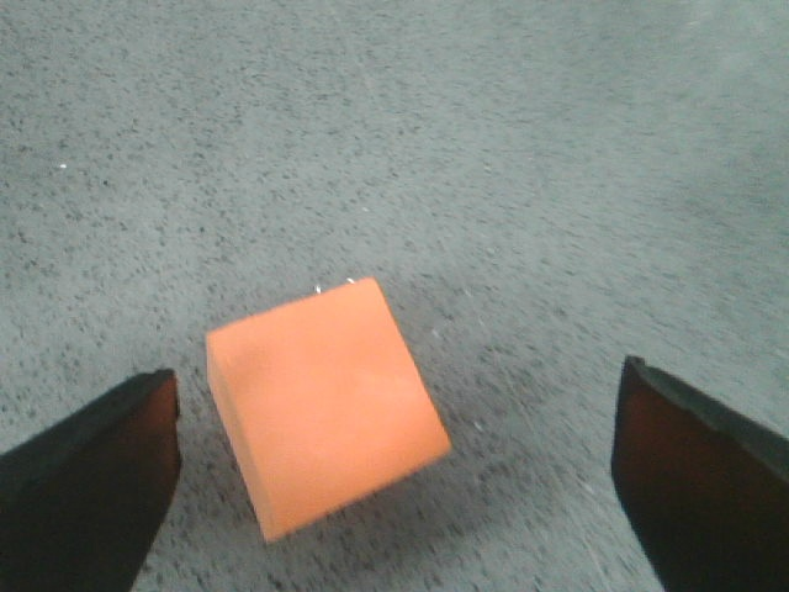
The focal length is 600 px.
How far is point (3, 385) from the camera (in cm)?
22.1
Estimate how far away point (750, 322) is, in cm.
32.1
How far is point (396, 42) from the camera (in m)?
0.353
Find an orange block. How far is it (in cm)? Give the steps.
Location: (329, 418)
Edge pixels: (275, 309), (360, 496)
Apparent size = √((360 − 275)² + (496 − 309)²) = 205 px
Actual size ≈ 6.3 cm
Distance from the camera = focal length × actual size ÷ apparent size = 600 × 6.3 ÷ 205 = 18.4 cm
